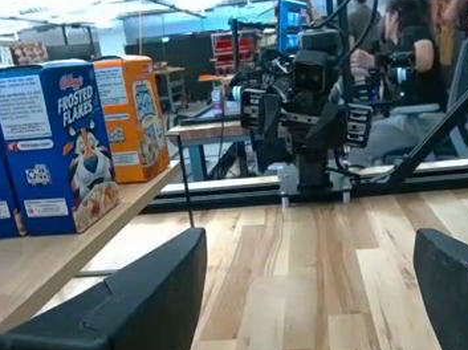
**Question:** How should the orange box @ (x=129, y=92) be displaced, using the camera's left/right, up/down and forward/back directions, so that it sits where the blue box @ (x=45, y=97) is?
**Answer:** 0.023 m to the left, 0.022 m down, 0.098 m back

**Question:** width of the blue box @ (x=45, y=97) more than 0.1 m?
**Answer:** no

